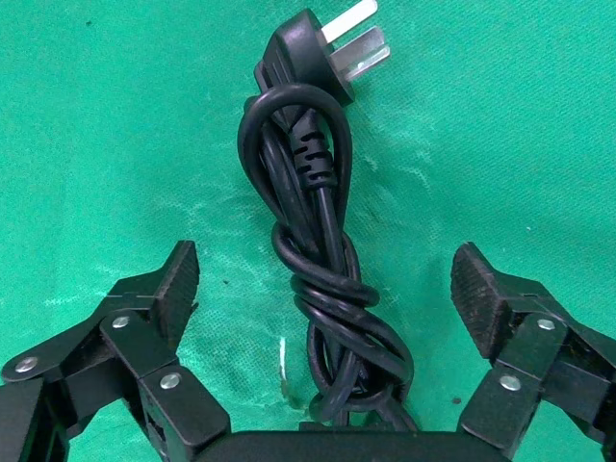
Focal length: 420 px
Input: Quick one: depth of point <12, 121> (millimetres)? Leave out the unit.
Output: 171
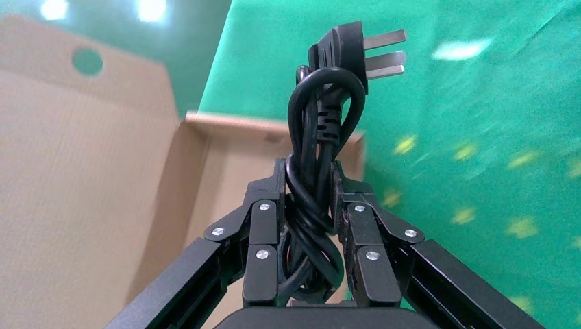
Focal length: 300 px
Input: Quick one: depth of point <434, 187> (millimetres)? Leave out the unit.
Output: 240
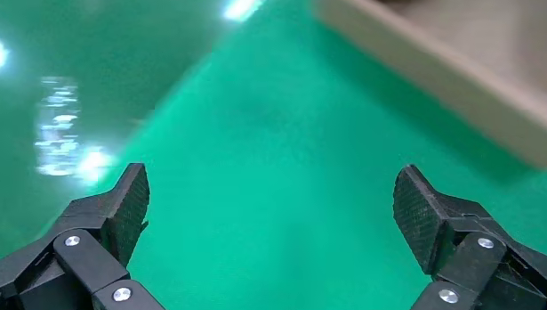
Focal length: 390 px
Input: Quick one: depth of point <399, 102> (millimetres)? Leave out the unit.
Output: 262
